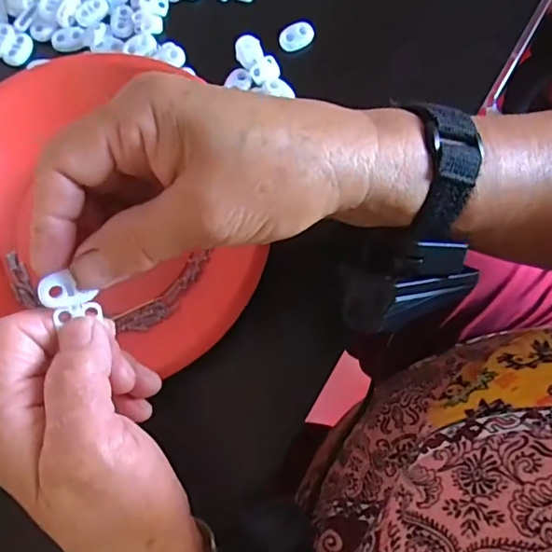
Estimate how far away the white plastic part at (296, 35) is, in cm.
34.4
